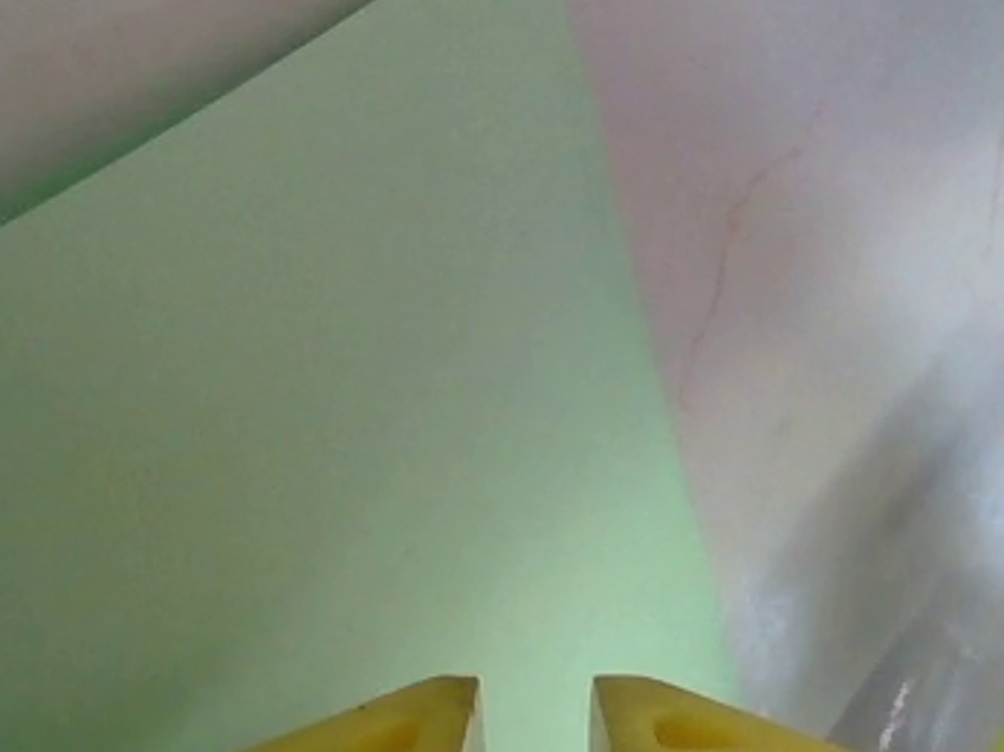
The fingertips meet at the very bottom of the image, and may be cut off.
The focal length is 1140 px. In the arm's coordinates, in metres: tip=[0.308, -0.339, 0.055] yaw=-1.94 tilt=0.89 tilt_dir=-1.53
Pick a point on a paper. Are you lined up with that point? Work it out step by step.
Paper: pixel (256, 400)
Spot straight below the gripper: (273, 620)
Gap right in the image ≈ 0.000 m
Gap up in the image ≈ 0.023 m
Image right, in the arm's axes = (cos(yaw), sin(yaw)) = (cos(-1.94), sin(-1.94)) = (-0.361, -0.933)
Image up, in the arm's axes = (-sin(yaw), cos(yaw)) = (0.933, -0.361)
Move = gap right · image right + gap up · image up = 0.000 · (-0.361, -0.933) + 0.023 · (0.933, -0.361) = (0.021, -0.008) m
New position = tip + move = (0.308, -0.339) + (0.021, -0.008) = (0.329, -0.347) m
Length of the move = √(0.021² + (-0.008)²) = 0.022 m
Lined up (within 0.02 m)? 0.022 ≥ 0.02, so no
